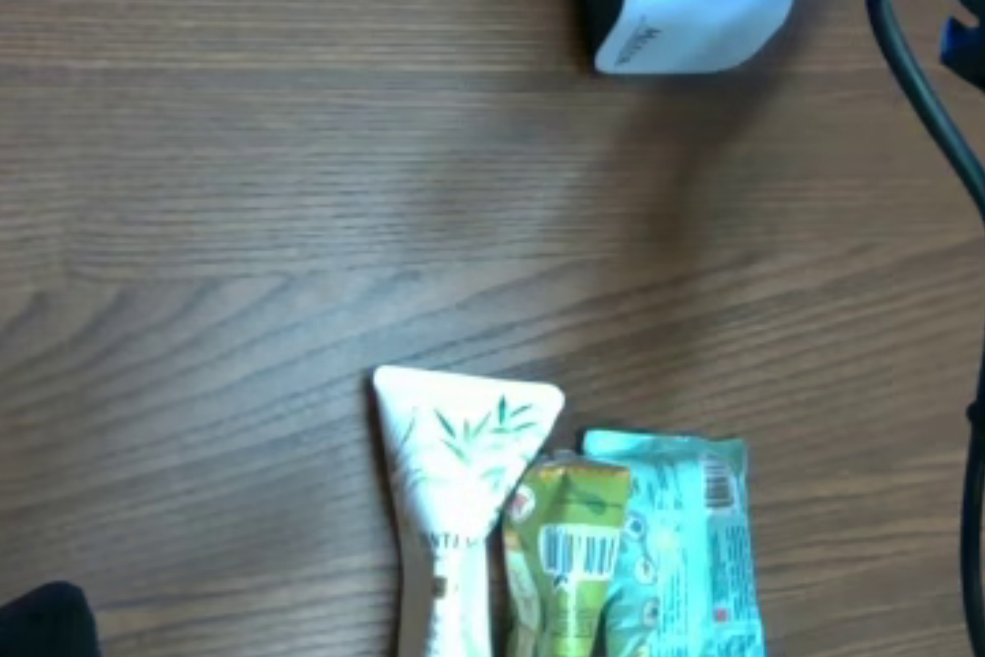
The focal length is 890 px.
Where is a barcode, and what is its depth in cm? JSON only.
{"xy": [577, 549], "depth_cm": 34.3}
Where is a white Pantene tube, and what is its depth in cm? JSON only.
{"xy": [467, 426], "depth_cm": 36.5}
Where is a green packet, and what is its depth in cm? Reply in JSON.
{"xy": [686, 642], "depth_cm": 37.1}
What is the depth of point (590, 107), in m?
0.435
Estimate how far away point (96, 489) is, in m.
0.338
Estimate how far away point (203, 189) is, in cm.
36.6
